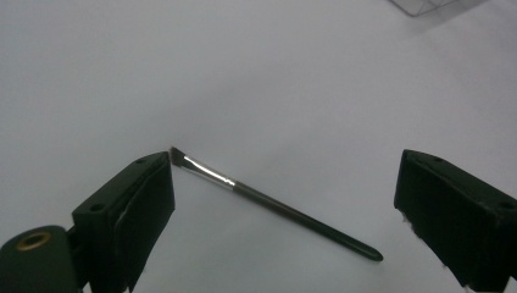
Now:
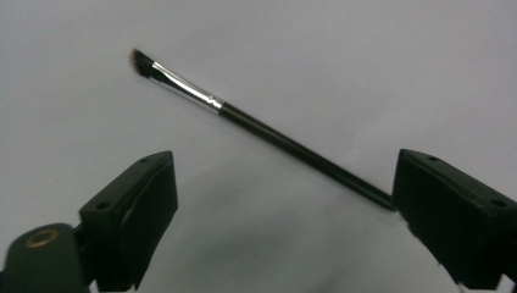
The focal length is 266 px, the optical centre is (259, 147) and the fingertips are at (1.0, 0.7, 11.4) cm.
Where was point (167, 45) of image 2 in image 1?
[194, 140]
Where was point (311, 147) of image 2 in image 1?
[306, 212]
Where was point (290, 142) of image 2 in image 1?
[289, 209]
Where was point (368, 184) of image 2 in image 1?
[356, 241]
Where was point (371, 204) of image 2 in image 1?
[359, 257]
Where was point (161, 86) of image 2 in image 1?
[189, 171]
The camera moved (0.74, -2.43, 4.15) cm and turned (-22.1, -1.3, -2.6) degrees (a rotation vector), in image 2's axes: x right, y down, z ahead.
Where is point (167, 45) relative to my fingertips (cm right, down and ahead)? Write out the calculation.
Same point in image 1: (194, 140)
Lens distortion: small
Without the rotation = (194, 140) rotated by (22.1, 1.3, 2.6) degrees = (198, 28)
Shift in x = 198 - 167 = 31 px
Pixels from centre = 198 - 259 = -61 px
Depth = (focal length * move right - pixels from centre * move ahead) / shift = (266 * 0.74 - (-61) * 4.15) / 31 = (196.84 - (-253.15)) / 31 = 449.99 / 31 = 14.5 cm
Right of the camera = (x - centre x) * depth / focal length = (167 - 259) * 14.5 / 266 = -5.0 cm
Down from the camera = (y - centre y) * depth / focal length = (45 - 147) * 14.5 / 266 = -5.6 cm
From the fingertips = (right, down, depth) - fingertips = (-5.0, -5.6, 14.5) - (1.0, 0.7, 11.4) = (-6.0, -6.3, 3.1) cm
Between the fingers? no
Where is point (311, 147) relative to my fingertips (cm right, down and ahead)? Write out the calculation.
Same point in image 1: (306, 212)
Lens distortion: small
Without the rotation = (306, 212) rotated by (22.1, 1.3, 2.6) degrees = (311, 110)
Shift in y = 110 - 147 = -37 px
Pixels from centre = 110 - 147 = -37 px
Depth = (focal length * move down - pixels from centre * move ahead) / shift = (266 * (-2.43) - (-37) * 4.15) / (-37) = (-646.38 - (-153.55)) / (-37) = -492.83 / (-37) = 13.3 cm
Right of the camera = (x - centre x) * depth / focal length = (311 - 259) * 13.3 / 266 = 2.6 cm
Down from the camera = (y - centre y) * depth / focal length = (147 - 147) * 13.3 / 266 = 0.0 cm
From the fingertips = (right, down, depth) - fingertips = (2.6, 0.0, 13.3) - (1.0, 0.7, 11.4) = (1.6, -0.7, 1.9) cm
Between the fingers? no
